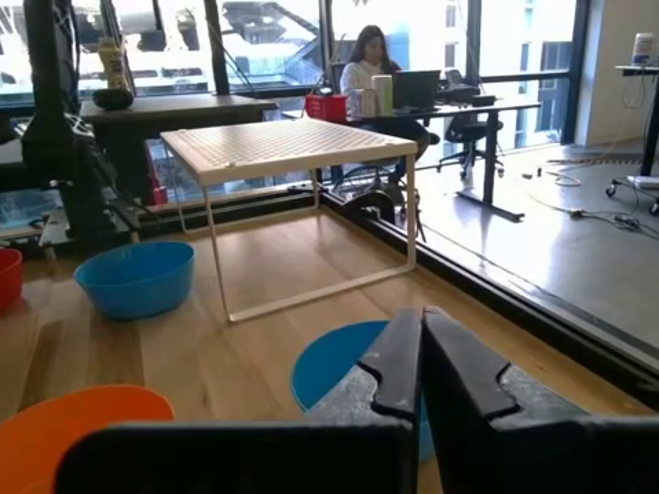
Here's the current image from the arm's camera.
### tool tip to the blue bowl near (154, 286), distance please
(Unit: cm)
Looks like 41.0 cm.

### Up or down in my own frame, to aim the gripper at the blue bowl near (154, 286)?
Go down.

